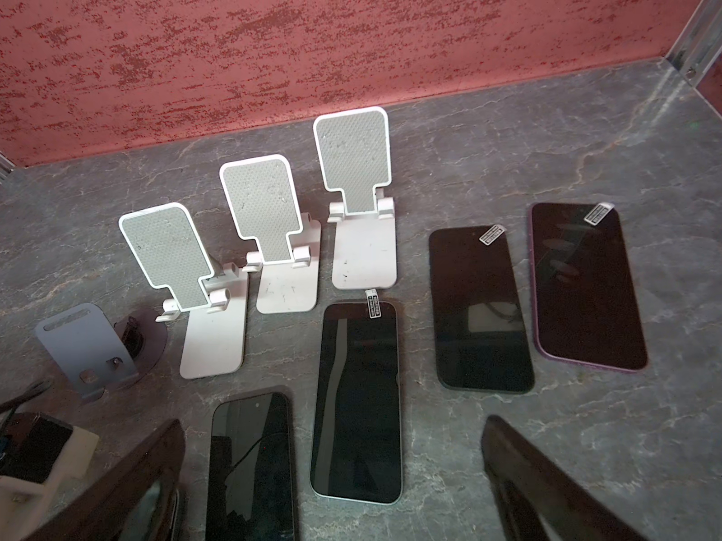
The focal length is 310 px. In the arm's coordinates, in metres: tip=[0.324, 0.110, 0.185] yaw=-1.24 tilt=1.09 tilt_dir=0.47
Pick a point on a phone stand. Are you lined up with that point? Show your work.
Phone stand: pixel (352, 134)
Where the gripper would land if lowered straight down: (382, 465)
Gap right in the picture ≈ 0.011 m, ignoring height (the point only appears left of the landing spot because of the viewpoint)
Gap up in the picture ≈ 0.228 m
Picture right, in the arm's axes = (cos(yaw), sin(yaw)) = (cos(-1.24), sin(-1.24)) = (0.325, -0.946)
Picture up, in the arm's axes = (-sin(yaw), cos(yaw)) = (0.946, 0.325)
Move = gap right × picture right + gap up × picture up = 0.011 × (0.325, -0.946) + 0.228 × (0.946, 0.325) = (0.219, 0.064) m
Target = tip + move = (0.324, 0.110) + (0.219, 0.064) = (0.543, 0.174) m
Length of the move = √(0.219² + 0.064²) = 0.228 m
Lined up (within 0.02 m)? 0.228 ≥ 0.02, so no
